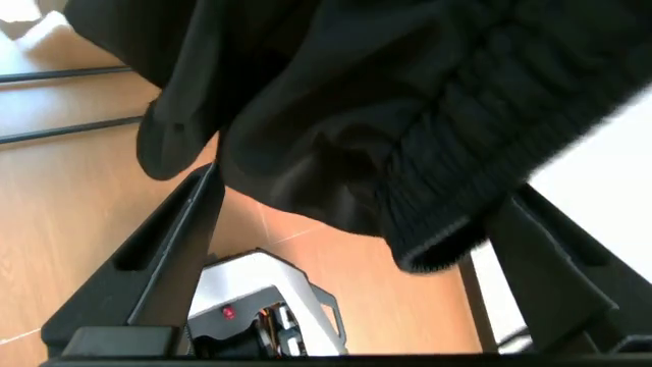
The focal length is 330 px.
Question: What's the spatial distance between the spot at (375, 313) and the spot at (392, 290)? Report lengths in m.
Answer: ~0.121 metres

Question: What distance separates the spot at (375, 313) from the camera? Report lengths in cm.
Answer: ~130.0 centimetres

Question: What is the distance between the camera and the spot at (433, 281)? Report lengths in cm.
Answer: ~144.5 centimetres

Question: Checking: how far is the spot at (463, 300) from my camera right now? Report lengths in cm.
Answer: ~150.6 centimetres

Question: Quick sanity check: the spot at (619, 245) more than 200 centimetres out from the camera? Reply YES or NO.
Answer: NO

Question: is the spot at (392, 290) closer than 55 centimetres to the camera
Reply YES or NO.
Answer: NO

